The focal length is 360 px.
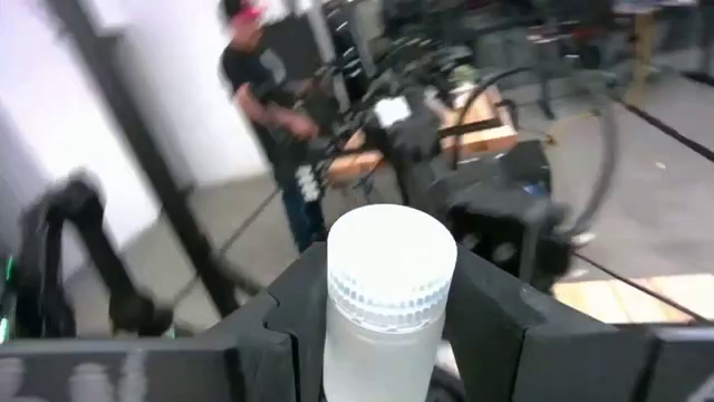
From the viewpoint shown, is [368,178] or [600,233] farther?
[600,233]

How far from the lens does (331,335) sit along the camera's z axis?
0.310 ft

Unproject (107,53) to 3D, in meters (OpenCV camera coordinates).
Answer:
(-0.325, -0.191, 0.470)

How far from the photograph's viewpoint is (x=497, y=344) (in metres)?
0.069

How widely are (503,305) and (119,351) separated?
0.197 feet

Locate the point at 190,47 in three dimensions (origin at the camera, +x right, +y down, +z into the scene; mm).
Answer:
(-1772, -1625, 3865)

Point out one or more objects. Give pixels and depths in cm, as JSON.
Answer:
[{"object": "white bottle", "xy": [384, 296], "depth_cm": 8.1}]

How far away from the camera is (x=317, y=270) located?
8.5cm

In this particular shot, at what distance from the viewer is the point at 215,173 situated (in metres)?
4.621

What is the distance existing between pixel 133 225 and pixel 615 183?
446.5 cm

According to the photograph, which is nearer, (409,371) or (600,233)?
(409,371)

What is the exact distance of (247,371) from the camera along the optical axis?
0.041m

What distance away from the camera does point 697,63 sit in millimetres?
3506

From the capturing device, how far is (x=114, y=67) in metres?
0.477

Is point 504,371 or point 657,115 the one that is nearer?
point 504,371

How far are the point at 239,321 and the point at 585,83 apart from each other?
15.736 ft

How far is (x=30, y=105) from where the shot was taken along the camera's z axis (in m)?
3.209

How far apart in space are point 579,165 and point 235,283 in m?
2.885
